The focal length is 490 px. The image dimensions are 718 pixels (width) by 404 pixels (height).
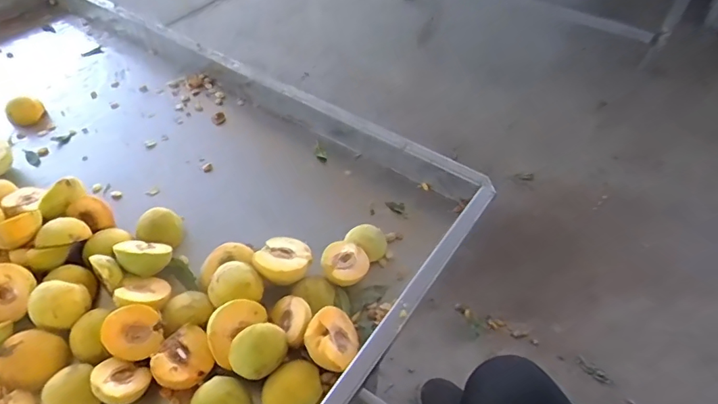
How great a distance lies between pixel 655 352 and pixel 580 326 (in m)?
0.155

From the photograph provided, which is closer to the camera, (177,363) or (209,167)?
(177,363)

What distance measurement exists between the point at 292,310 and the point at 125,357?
181 millimetres

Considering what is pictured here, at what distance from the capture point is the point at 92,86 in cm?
90.2

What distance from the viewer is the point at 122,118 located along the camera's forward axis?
2.732ft

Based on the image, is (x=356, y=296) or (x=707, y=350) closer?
(x=356, y=296)

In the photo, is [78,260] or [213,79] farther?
[213,79]

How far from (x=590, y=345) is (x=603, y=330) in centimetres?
4.6

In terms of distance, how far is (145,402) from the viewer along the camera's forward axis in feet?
1.681

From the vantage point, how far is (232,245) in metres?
0.613

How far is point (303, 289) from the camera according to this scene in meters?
0.585

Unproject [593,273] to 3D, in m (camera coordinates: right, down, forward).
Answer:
(0.518, 0.157, 1.081)

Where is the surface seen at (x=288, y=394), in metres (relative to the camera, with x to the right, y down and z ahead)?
(-0.073, 0.199, 0.507)

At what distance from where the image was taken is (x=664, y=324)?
1.035 metres

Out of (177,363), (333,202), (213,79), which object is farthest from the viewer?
(213,79)

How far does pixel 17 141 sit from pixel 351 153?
1.770ft

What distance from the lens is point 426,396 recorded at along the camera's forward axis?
0.902 m

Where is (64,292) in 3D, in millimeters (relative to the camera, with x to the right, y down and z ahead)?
(-331, 101, 552)

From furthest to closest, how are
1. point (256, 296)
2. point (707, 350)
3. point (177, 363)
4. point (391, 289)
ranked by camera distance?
point (707, 350) > point (391, 289) > point (256, 296) > point (177, 363)

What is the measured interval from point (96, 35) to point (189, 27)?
3.221 ft

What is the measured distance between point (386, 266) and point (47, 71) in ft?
2.465

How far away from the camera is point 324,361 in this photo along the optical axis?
518mm

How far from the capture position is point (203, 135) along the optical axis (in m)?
0.814
